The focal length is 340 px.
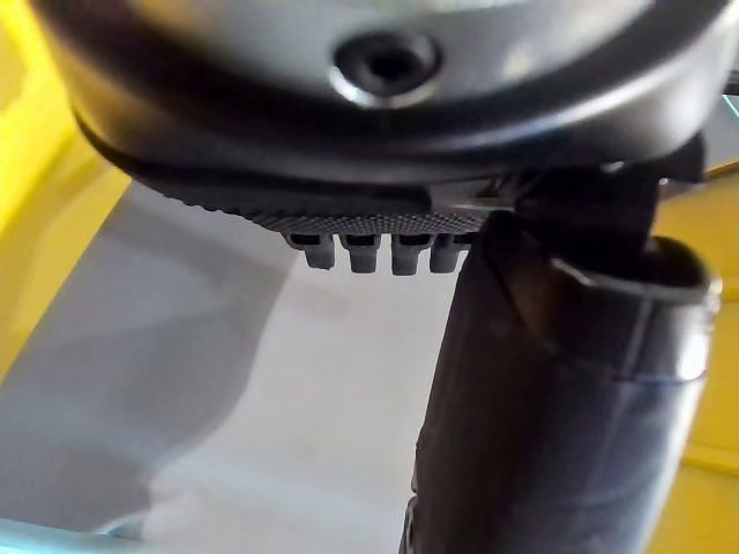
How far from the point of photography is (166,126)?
0.155ft

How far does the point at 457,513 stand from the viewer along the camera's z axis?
0.064 meters

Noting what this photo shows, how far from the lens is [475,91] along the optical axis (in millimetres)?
45

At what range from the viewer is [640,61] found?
42 millimetres

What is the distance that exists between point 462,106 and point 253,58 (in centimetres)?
2.7

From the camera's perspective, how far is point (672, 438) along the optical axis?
0.163 ft

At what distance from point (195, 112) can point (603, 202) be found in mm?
60

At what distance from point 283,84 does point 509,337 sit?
0.161ft

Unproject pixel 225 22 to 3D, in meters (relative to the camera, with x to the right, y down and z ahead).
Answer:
(-0.019, -0.033, 0.041)

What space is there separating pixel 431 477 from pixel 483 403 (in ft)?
0.077

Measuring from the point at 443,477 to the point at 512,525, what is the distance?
0.014 meters

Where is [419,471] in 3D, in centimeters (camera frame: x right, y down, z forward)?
(0.8, 4.0, 7.9)

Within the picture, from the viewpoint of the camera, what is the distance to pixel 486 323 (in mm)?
60

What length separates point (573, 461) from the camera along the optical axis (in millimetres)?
52

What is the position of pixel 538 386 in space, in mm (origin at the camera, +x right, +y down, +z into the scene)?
(23, 14, 52)

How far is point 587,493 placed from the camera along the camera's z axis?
53 mm

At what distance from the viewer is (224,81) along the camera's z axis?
44mm

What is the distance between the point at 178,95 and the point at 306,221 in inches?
1.36
